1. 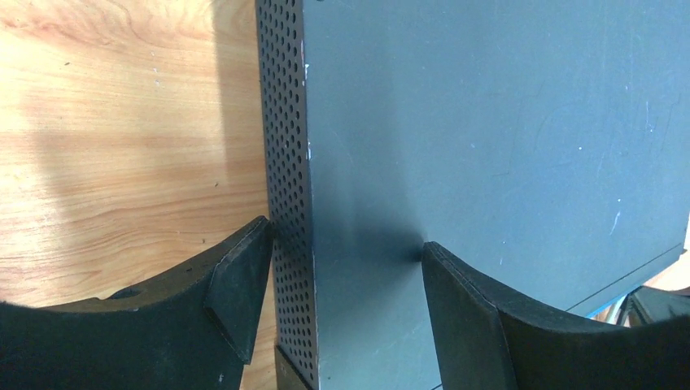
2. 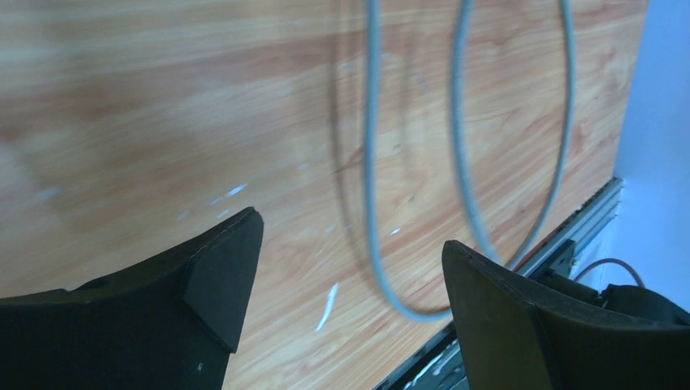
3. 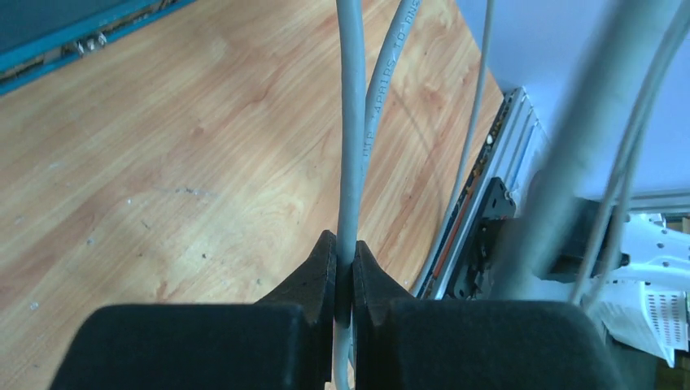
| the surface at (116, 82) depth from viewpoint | 212 millimetres |
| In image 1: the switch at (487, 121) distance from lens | 160 millimetres |
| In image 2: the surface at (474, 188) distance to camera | 307 millimetres |
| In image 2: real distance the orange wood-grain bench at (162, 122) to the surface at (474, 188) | 248 millimetres |
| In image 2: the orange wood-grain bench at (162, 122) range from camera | 142 millimetres |
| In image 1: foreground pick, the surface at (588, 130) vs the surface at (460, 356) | The surface at (460, 356) |
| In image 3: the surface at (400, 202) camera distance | 372 millimetres |
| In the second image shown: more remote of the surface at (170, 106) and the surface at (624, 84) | The surface at (624, 84) |
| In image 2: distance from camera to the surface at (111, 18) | 122 millimetres |
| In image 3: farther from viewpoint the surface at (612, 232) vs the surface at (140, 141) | The surface at (612, 232) |
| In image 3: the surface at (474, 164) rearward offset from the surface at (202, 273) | 247 millimetres |
